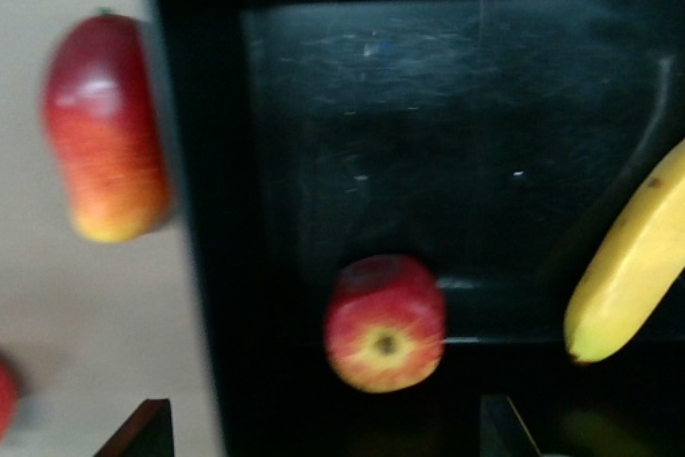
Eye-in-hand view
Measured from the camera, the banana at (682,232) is 26.9 centimeters away.
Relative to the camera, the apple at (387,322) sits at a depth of 26.4 centimeters.
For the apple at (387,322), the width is 6.4 centimeters.
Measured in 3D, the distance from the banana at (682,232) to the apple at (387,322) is 16.0 centimeters.
